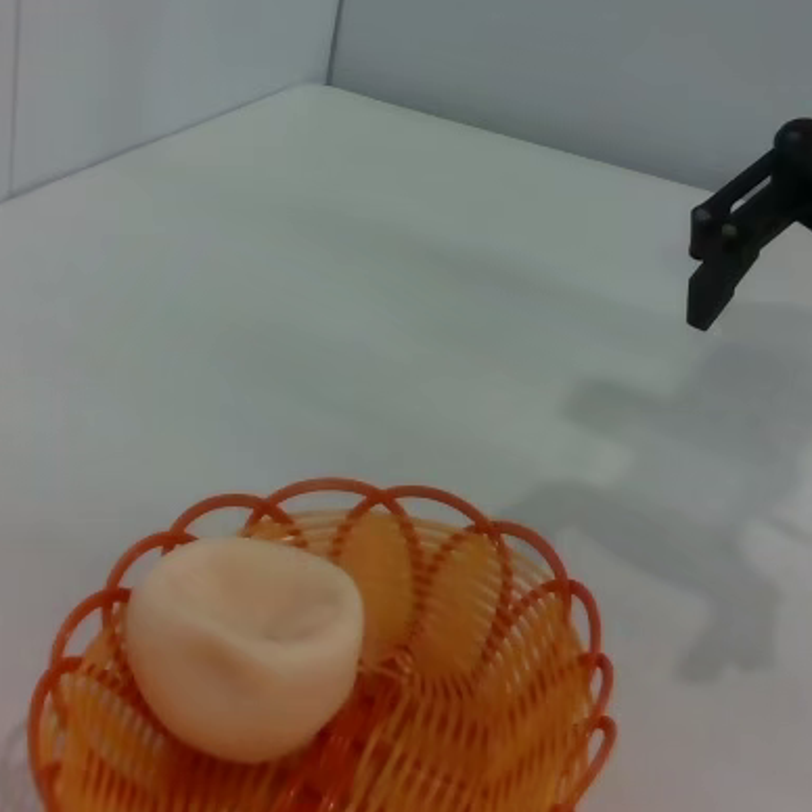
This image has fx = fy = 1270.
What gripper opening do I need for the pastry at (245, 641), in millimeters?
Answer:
61
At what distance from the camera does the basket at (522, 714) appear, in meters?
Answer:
0.342
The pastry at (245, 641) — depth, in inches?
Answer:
12.4
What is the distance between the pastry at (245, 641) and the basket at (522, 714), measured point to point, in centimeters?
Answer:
8.1
